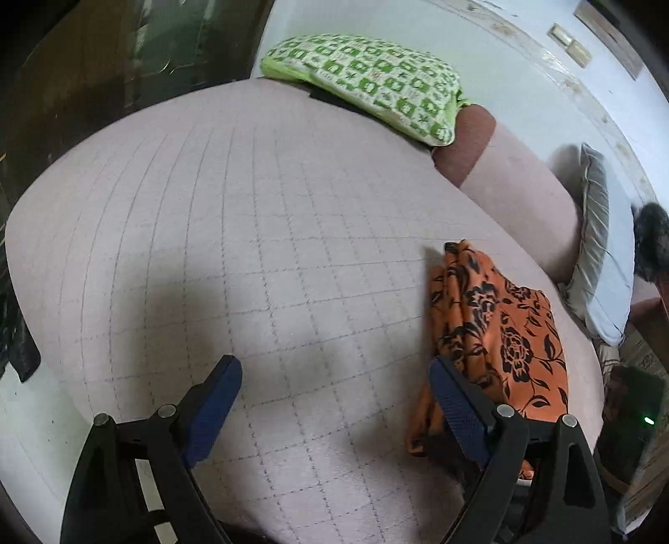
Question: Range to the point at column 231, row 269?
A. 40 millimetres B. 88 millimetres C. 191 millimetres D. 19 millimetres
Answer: C

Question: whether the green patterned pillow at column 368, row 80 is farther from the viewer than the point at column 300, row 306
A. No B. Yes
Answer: B

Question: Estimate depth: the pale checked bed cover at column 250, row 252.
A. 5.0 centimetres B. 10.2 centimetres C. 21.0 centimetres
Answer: C

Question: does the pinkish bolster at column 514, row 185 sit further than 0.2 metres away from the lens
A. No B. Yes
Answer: B

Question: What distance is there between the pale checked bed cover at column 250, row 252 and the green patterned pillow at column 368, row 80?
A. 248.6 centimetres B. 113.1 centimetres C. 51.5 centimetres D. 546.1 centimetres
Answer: C

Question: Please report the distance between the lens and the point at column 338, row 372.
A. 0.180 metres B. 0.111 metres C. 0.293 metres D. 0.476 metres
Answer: A

